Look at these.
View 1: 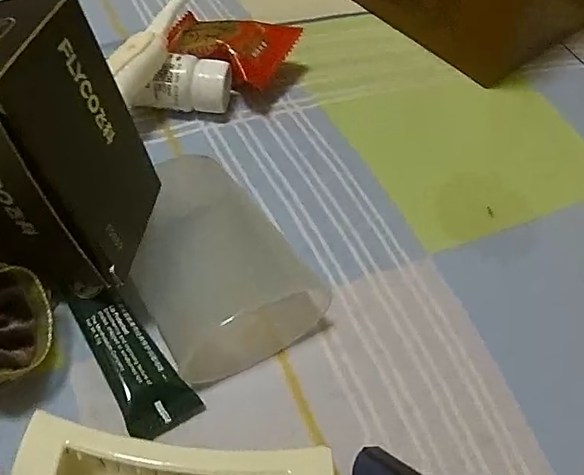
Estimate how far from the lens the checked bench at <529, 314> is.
249 mm
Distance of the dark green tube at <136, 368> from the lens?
186 mm
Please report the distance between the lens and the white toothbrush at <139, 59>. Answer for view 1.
256 mm
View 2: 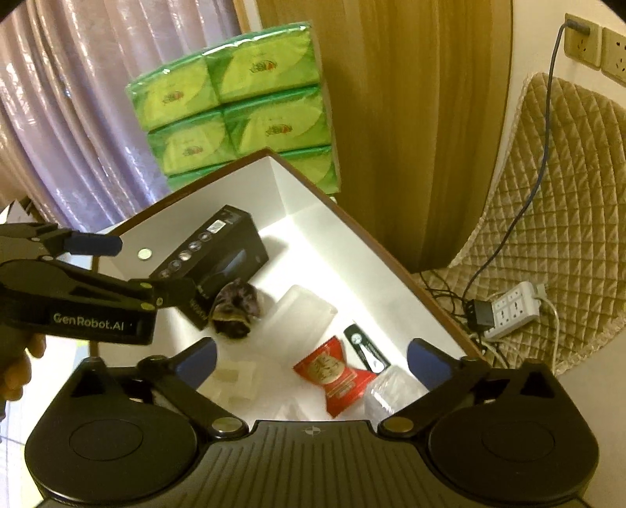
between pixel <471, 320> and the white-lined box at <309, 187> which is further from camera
Pixel <471, 320>
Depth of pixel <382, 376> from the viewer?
182 mm
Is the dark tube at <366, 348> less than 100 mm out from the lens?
No
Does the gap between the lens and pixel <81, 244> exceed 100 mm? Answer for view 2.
Yes
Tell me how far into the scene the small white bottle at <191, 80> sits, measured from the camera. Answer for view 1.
268 mm
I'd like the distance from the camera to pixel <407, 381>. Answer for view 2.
177 mm
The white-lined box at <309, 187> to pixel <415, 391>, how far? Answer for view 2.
203 mm
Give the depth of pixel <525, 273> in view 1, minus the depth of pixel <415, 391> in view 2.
93 mm
